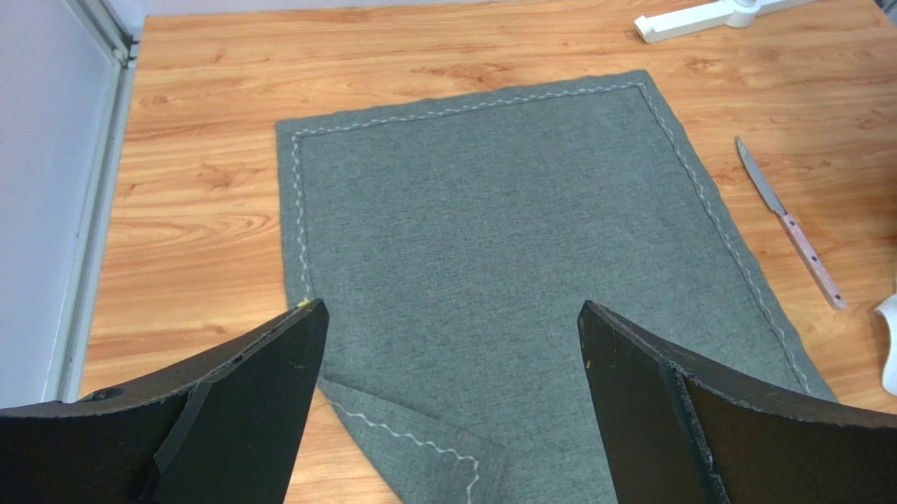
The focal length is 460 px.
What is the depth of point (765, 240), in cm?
51.3
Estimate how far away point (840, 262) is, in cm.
50.7
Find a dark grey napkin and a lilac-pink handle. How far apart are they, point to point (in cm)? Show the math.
Dark grey napkin: at (506, 204), depth: about 50.6 cm
Lilac-pink handle: at (799, 239), depth: about 51.5 cm
Offset in the image plane: about 33.9 cm
Depth offset = 51.5 - 50.6 = 0.9 cm
Total distance = sqrt(offset in the image plane^2 + depth offset^2) = sqrt(33.9^2 + 0.9^2) = 33.9 cm
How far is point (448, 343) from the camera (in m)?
0.434
